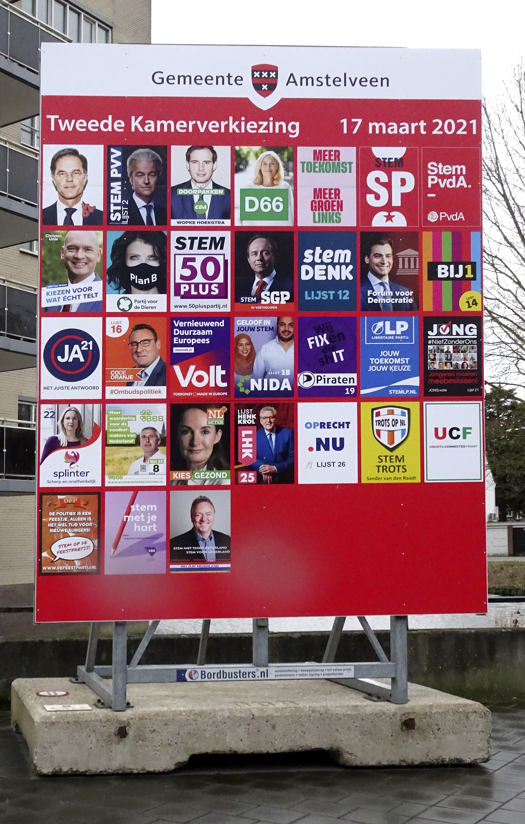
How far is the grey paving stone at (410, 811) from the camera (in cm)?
540.2
